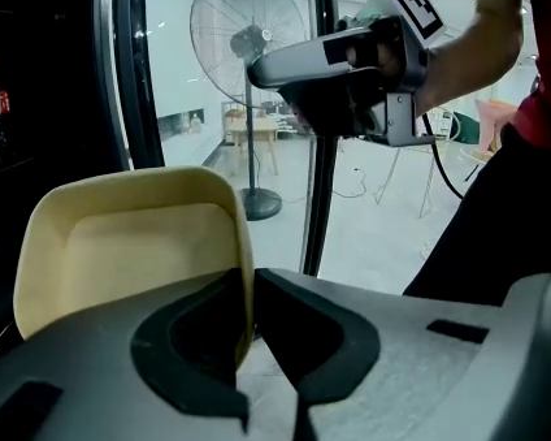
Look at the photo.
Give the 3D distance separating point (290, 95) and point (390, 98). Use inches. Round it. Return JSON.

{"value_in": 4}

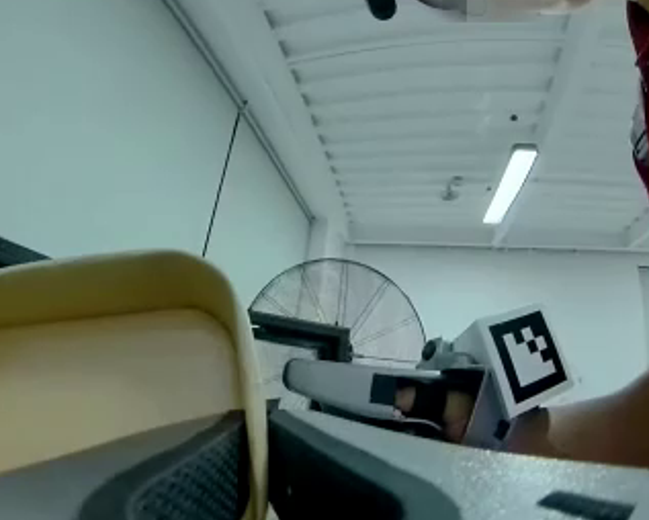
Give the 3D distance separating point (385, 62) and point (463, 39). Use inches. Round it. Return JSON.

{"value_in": 22}

